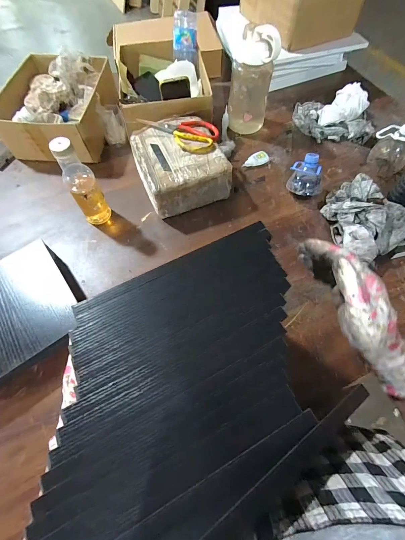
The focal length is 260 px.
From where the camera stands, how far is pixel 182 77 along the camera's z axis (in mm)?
628

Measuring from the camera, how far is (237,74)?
0.667 meters

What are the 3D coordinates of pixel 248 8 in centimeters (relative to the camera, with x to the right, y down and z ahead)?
(14.6, -82.6, 81.7)

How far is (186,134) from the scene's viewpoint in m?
0.631

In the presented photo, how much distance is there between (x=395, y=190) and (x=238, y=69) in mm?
501

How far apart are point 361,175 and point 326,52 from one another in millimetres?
429

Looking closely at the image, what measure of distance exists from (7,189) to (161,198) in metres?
0.442

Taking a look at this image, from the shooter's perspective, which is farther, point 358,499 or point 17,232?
point 17,232

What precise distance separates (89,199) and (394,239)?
685 millimetres

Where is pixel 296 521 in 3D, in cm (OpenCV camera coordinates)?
(6.6, 17.7, 18.2)

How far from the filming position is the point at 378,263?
614 millimetres

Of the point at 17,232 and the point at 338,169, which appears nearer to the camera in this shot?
the point at 17,232

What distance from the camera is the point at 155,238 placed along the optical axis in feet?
2.058

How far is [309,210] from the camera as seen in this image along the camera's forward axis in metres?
0.662

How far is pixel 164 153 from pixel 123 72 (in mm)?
309

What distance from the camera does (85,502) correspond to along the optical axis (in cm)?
19.5

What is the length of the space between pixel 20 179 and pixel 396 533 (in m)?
0.921

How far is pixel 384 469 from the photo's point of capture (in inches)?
8.31

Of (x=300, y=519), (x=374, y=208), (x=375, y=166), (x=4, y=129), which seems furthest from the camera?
(x=375, y=166)

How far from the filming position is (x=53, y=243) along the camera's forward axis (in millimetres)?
610

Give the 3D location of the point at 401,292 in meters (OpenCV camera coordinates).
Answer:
(0.437, 0.049, 0.566)

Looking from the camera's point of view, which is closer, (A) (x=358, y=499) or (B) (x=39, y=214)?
(A) (x=358, y=499)

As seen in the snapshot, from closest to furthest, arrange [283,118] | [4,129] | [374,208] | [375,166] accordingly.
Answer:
[374,208] → [4,129] → [375,166] → [283,118]
